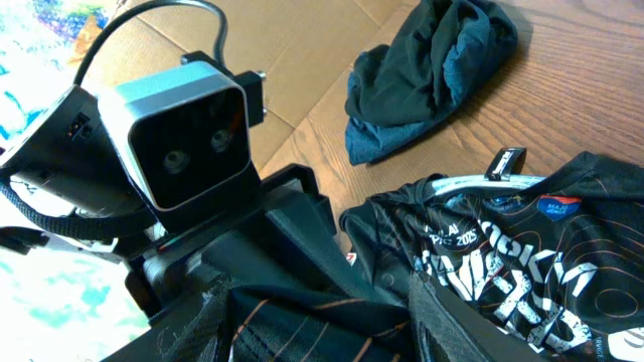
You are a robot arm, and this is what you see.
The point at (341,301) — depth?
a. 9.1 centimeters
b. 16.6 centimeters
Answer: a. 9.1 centimeters
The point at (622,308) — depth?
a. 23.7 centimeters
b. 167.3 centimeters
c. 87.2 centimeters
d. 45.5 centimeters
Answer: a. 23.7 centimeters
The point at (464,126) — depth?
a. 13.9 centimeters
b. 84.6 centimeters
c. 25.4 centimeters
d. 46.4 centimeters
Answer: d. 46.4 centimeters
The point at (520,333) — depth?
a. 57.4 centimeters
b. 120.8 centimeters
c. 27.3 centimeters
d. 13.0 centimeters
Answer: c. 27.3 centimeters
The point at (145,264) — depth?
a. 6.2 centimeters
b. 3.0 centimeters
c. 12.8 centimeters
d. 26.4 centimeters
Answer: c. 12.8 centimeters
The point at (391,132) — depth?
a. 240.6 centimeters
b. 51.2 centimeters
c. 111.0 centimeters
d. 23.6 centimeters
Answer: b. 51.2 centimeters
